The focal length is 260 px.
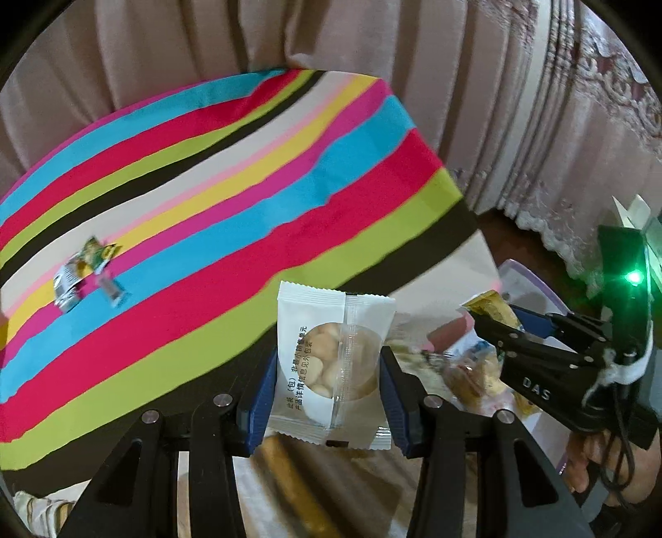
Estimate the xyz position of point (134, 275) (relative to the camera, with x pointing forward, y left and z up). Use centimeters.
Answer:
(24.7, 23.7, 1.1)

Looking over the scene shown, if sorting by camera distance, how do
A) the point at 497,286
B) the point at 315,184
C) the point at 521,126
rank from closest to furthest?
the point at 497,286
the point at 315,184
the point at 521,126

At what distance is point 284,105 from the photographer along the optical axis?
0.407 metres

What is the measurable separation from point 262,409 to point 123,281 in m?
0.280

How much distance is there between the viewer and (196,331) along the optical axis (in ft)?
0.701

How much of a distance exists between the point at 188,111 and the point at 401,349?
1.865 feet

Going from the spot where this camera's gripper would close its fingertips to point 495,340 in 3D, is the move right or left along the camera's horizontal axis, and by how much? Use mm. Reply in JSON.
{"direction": "right", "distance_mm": 118}

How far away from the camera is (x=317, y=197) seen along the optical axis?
1.066 ft

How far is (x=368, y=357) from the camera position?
11.4cm

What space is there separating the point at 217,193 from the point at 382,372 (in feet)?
1.143

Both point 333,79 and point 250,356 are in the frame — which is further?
point 333,79

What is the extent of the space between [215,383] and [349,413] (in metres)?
0.133

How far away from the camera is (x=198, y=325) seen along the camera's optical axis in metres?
0.217

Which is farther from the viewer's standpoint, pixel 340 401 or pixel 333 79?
pixel 333 79

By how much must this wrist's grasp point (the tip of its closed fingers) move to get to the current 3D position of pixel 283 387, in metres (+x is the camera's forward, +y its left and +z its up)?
(-0.020, 0.020, -0.013)

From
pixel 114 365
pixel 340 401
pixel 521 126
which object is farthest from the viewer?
pixel 521 126

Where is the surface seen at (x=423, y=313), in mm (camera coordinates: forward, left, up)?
(229, -90, -27)

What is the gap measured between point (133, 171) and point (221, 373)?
418 mm

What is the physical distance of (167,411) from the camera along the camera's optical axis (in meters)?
0.166

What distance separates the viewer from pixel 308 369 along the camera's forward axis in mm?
112

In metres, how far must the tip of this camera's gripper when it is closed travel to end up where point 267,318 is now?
0.109

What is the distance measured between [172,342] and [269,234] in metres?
0.161

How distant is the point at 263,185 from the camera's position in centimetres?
34.7

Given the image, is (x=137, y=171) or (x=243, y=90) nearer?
(x=137, y=171)

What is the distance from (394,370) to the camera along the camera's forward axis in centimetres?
9.7

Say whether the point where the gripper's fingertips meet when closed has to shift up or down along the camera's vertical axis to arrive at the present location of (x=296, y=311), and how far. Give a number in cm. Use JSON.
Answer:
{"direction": "up", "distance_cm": 2.2}

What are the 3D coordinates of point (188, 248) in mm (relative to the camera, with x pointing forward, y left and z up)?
(274, 168, 43)
